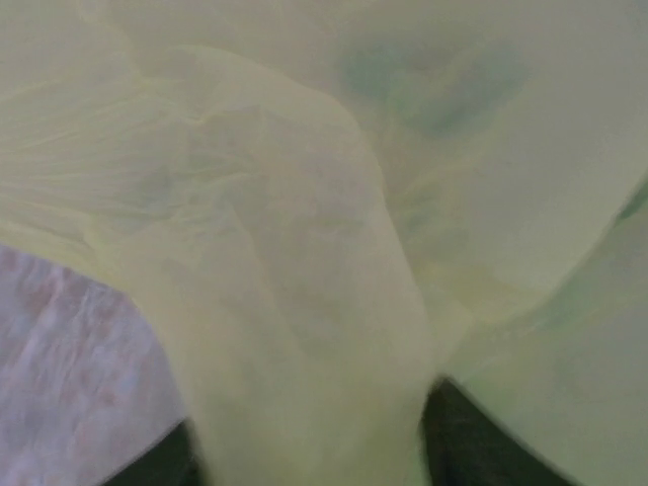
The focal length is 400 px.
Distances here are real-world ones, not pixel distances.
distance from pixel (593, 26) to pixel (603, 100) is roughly 27 millimeters
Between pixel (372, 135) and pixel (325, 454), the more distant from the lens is pixel (372, 135).
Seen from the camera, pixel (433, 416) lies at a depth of 79 millimeters.
